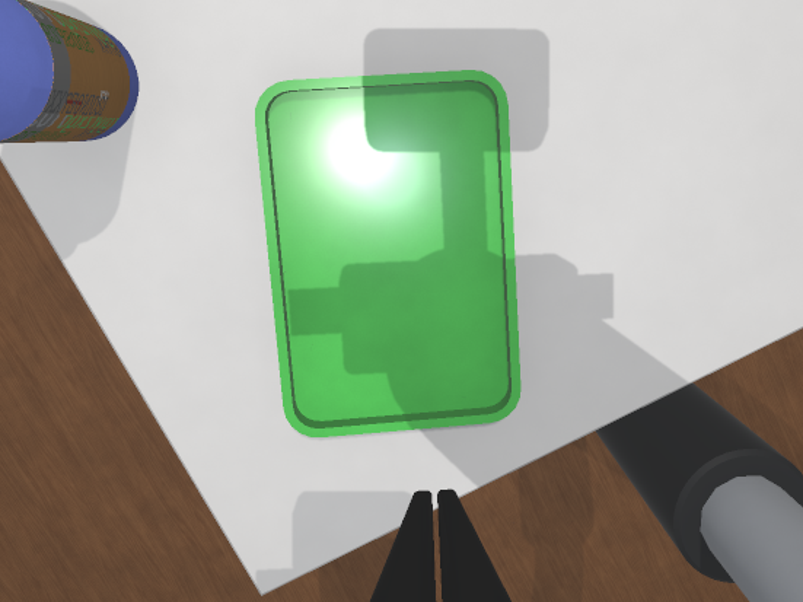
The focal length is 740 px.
Query: Determine whether the gripper is lined up with the tray at (391, 249) to a tolerance of 0.0094 m. Reply YES or NO.
Result: NO.
Query: What planar nudge makes the fingers point straight at the bottle at (45, 75)?
Result: Left: 0.154 m, then up: 0.093 m.
Query: is the spot at (486, 430) left of the jaws
Reply YES or NO.
Result: NO.
